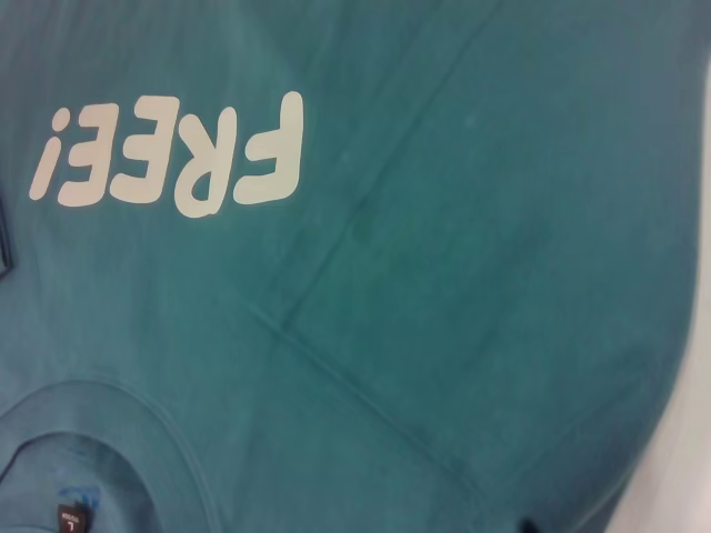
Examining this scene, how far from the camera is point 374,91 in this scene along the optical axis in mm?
274

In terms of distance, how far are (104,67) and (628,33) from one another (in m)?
0.265

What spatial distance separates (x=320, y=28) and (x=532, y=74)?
10.1 cm

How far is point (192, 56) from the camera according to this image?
332 mm

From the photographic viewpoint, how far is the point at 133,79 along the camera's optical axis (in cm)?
35.0

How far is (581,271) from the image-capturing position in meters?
0.220

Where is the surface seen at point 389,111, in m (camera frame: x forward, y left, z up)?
(0.269, -0.011, 0.063)

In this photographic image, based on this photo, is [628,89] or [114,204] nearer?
[628,89]

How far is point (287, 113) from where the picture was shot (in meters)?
0.294

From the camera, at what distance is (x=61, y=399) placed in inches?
12.71

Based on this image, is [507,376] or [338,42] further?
[338,42]

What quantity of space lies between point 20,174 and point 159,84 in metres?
0.105

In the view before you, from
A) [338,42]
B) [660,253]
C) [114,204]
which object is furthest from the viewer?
[114,204]

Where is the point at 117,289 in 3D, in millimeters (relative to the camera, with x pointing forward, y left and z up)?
(322, 116, -9)

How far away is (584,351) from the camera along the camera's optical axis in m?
0.214

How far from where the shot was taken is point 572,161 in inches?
9.02

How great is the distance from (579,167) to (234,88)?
0.164m

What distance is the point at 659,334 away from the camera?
205 millimetres

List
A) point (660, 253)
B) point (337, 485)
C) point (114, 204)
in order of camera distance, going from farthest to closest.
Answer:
point (114, 204)
point (337, 485)
point (660, 253)

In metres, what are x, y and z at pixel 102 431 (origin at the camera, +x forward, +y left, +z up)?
(0.305, 0.117, -0.073)

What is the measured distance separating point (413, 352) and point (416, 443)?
0.031m

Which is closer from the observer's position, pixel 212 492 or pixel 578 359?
pixel 578 359
